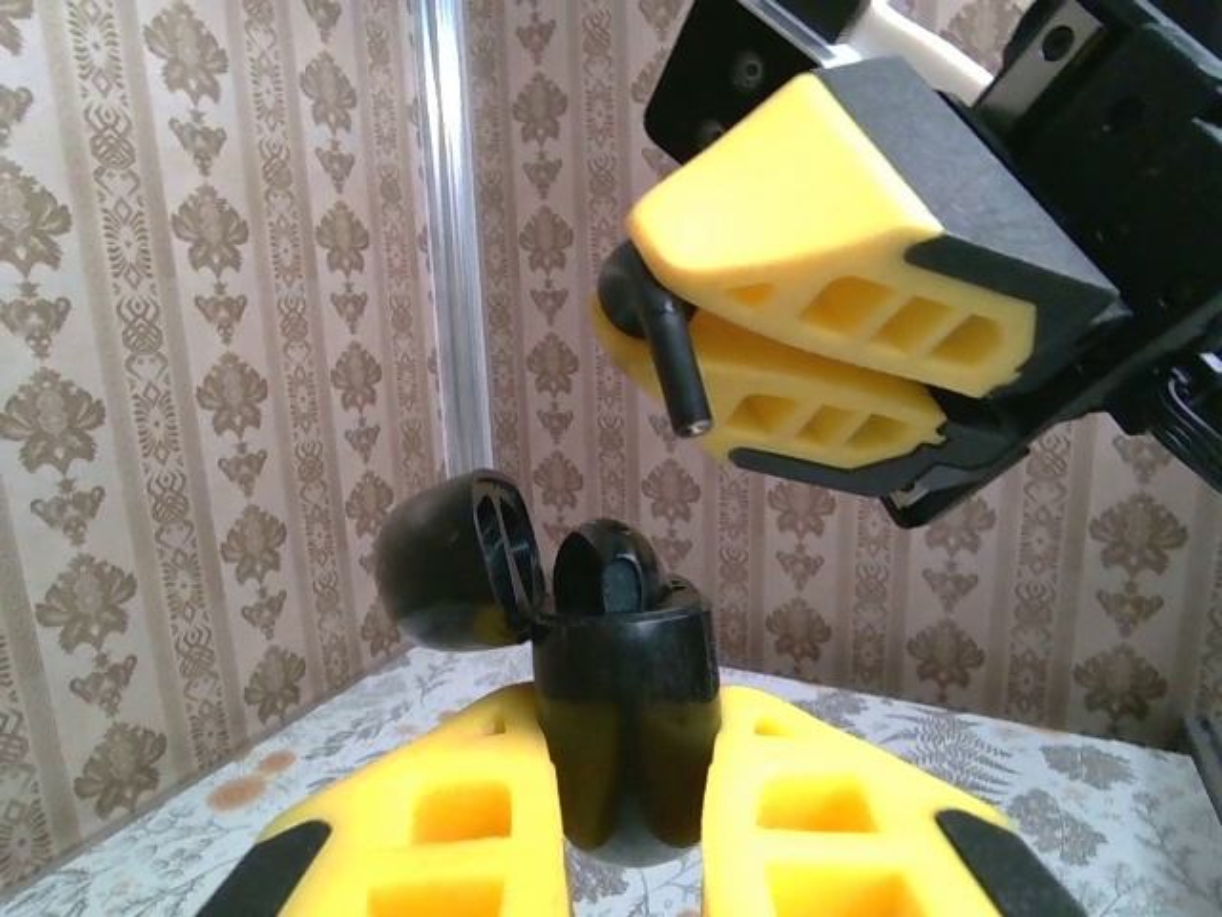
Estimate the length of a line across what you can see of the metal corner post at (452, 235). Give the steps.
Actual size ≈ 5.6 cm
Endpoints: (429, 237), (478, 233)
Size in pixels = √((478 - 429)² + (237 - 233)²) = 49 px
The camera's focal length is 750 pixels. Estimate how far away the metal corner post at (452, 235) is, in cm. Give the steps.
Distance from the camera = focal length · actual size / size in pixels = 750 · 5.6 / 49 = 85.7 cm
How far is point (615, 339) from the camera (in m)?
0.117
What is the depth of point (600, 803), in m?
0.074
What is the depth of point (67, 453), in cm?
52.5
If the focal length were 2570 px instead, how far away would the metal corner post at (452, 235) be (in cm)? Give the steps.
Distance from the camera = focal length · actual size / size in pixels = 2570 · 5.6 / 49 = 293.7 cm
